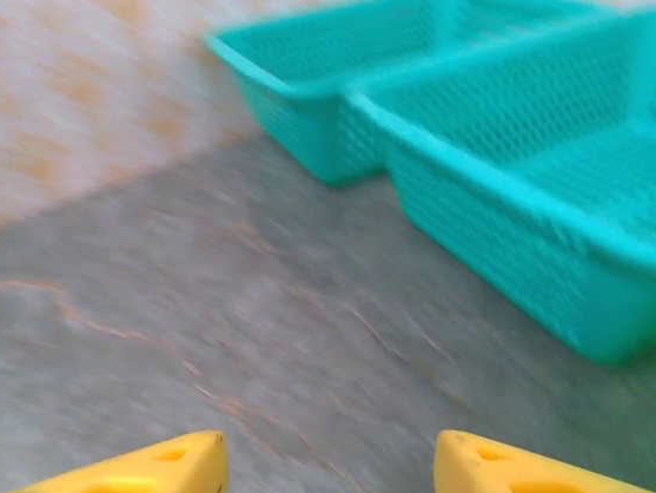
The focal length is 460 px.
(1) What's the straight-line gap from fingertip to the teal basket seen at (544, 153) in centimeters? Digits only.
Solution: 41.8
